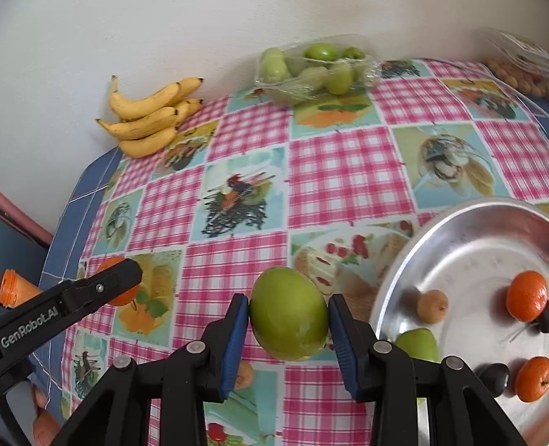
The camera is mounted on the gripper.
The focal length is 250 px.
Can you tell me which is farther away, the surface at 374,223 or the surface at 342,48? The surface at 342,48
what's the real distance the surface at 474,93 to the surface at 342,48 About 22.2 centimetres
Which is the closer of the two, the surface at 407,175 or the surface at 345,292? The surface at 345,292
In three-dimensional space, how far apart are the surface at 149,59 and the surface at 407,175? About 49.5 centimetres
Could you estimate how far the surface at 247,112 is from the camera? About 37.7 centimetres
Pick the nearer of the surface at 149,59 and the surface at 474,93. The surface at 474,93
